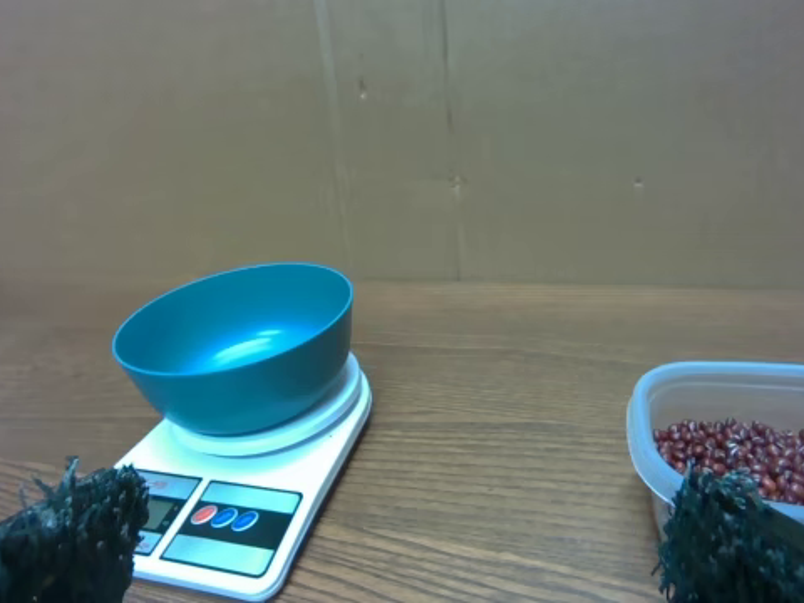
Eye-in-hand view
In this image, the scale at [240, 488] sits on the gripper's left.
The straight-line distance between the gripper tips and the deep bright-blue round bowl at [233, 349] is 38.9 cm.
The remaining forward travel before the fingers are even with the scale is 18.7 cm.
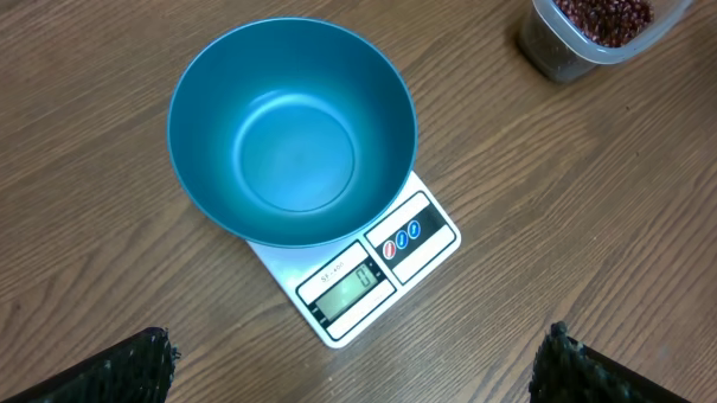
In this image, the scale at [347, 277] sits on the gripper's left.
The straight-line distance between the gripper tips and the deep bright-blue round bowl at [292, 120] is 26.5 cm.
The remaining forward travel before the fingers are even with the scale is 19.4 cm.
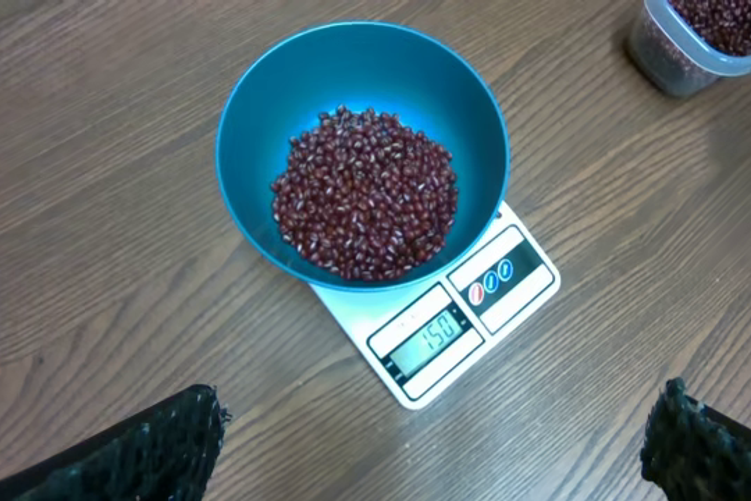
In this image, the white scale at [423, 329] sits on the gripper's left.
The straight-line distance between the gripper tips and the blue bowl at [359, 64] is 26.7 cm.
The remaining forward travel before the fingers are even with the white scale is 19.5 cm.
